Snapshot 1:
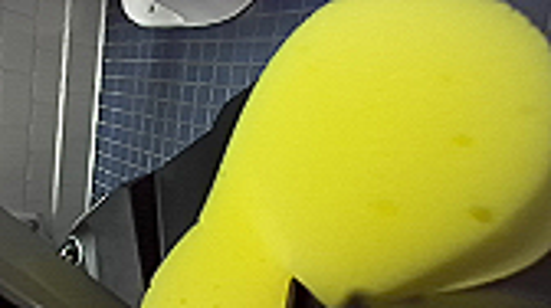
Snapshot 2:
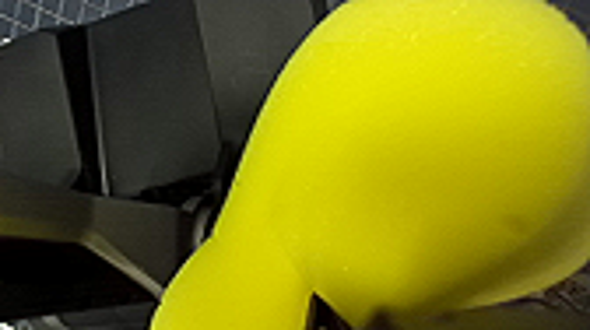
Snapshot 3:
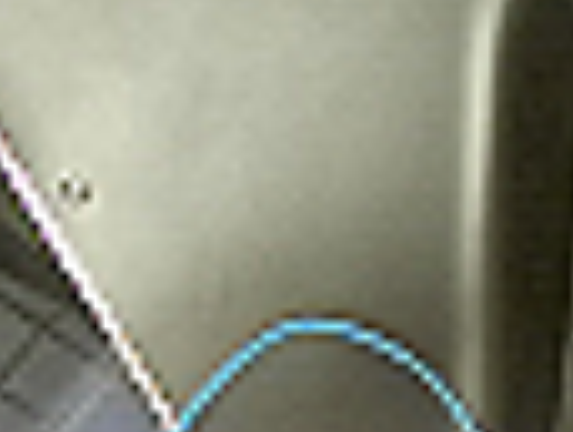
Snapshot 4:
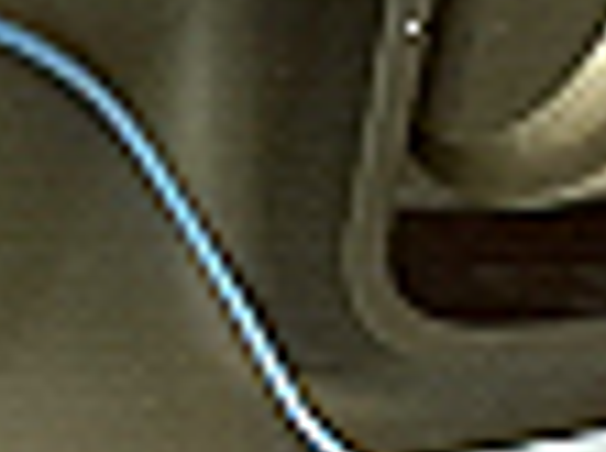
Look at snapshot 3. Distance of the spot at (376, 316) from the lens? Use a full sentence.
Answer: In camera coordinates, the spot at (376, 316) has a depth of 33.5 cm.
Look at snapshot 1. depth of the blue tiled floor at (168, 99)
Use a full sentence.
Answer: Along the camera's viewing axis, the blue tiled floor at (168, 99) is 76.7 cm out.
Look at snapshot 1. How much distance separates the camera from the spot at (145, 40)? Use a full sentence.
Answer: From the lens, the spot at (145, 40) is about 81.3 cm away.
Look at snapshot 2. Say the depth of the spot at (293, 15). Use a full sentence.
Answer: The photo places the spot at (293, 15) at a depth of 30.7 cm.
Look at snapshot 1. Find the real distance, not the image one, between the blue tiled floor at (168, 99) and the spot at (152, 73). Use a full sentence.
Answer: The segment joining the blue tiled floor at (168, 99) and the spot at (152, 73) has a length of 10.4 cm.
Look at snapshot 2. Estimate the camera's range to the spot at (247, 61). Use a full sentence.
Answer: Relative to the camera, the spot at (247, 61) sits at a depth of 32.9 cm.
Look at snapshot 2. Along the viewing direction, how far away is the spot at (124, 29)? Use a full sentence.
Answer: From where the picture was taken, the spot at (124, 29) is about 40.4 cm away.
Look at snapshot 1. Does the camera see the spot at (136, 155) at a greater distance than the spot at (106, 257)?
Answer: Yes.
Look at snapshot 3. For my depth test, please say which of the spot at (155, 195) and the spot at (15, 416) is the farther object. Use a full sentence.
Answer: Between the spot at (15, 416) and the spot at (155, 195), the one that lies farther from the camera is the spot at (15, 416).
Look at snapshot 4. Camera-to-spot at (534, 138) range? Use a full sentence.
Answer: In camera coordinates, the spot at (534, 138) has a depth of 19.9 cm.
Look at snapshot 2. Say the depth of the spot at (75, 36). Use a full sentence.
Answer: From the lens, the spot at (75, 36) is about 40.8 cm away.
